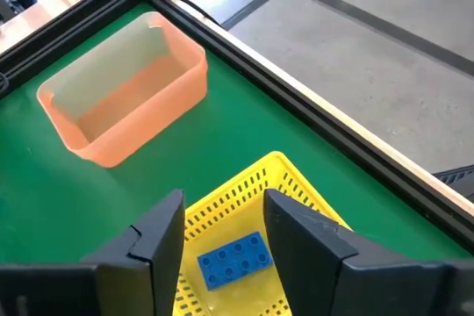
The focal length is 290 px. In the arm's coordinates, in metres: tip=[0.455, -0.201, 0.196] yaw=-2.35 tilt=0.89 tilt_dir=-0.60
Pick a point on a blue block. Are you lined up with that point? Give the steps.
Blue block: at (233, 258)
Spot straight below the gripper: (258, 271)
Gap right in the image ~ -0.021 m
Gap up in the image ~ 0.011 m
Image right, in the arm's axes = (cos(yaw), sin(yaw)) = (cos(-2.35), sin(-2.35)) = (-0.703, -0.711)
Image up, in the arm's axes = (-sin(yaw), cos(yaw)) = (0.711, -0.703)
Move = gap right * image right + gap up * image up = -0.021 * (-0.703, -0.711) + 0.011 * (0.711, -0.703) = (0.023, 0.007) m
New position = tip + move = (0.455, -0.201) + (0.023, 0.007) = (0.478, -0.194) m
Length of the move = sqrt(0.023**2 + 0.007**2) = 0.024 m
Lined up (within 0.02 m)? 0.024 >= 0.02, so no
